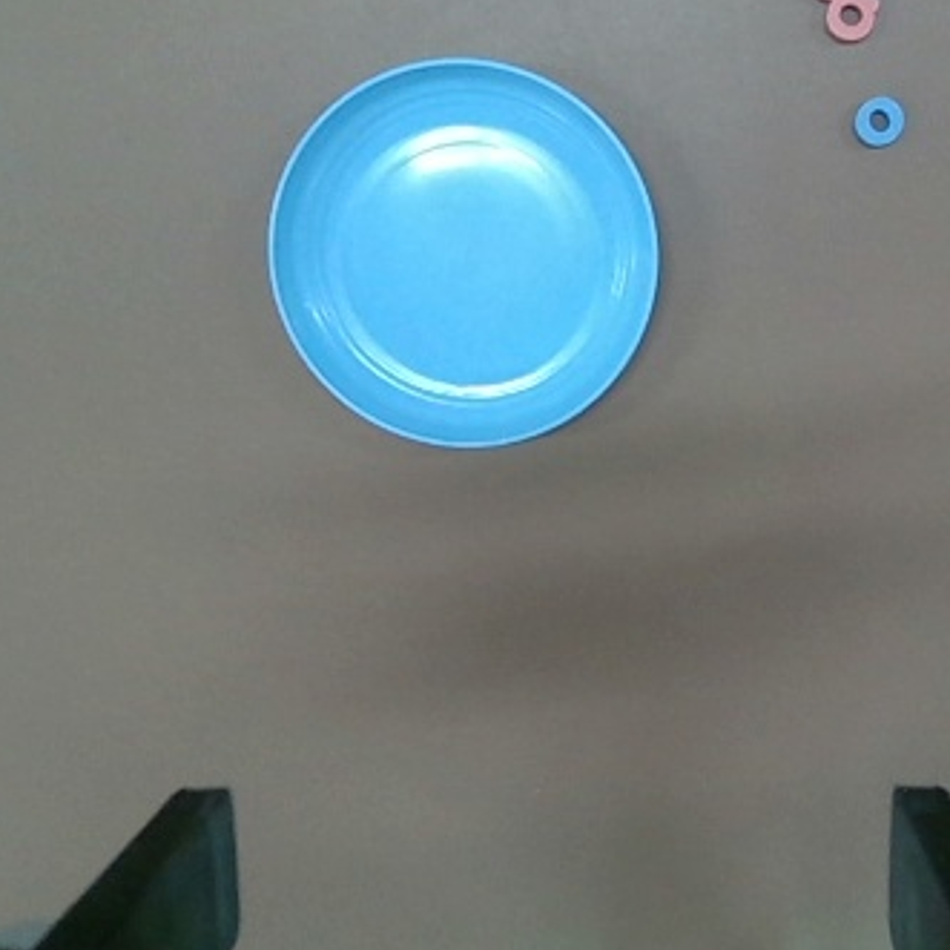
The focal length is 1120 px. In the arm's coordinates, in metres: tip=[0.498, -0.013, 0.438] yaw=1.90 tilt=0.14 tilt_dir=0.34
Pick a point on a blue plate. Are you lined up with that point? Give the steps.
Blue plate: pixel (466, 248)
Going straight down, the gripper lands at: (616, 323)
Offset right in the image ≈ -0.078 m
Offset up in the image ≈ 0.039 m
Image right, in the arm's axes = (cos(yaw), sin(yaw)) = (cos(1.90), sin(1.90)) = (-0.323, 0.946)
Image up, in the arm's axes = (-sin(yaw), cos(yaw)) = (-0.946, -0.323)
Move = offset right * image right + offset up * image up = -0.078 * (-0.323, 0.946) + 0.039 * (-0.946, -0.323) = (-0.012, -0.086) m
Target = tip + move = (0.498, -0.013) + (-0.012, -0.086) = (0.486, -0.099) m
Length of the move = sqrt((-0.012)^2 + (-0.086)^2) = 0.087 m
Lined up (within 0.02 m)? 0.087 >= 0.02, so no
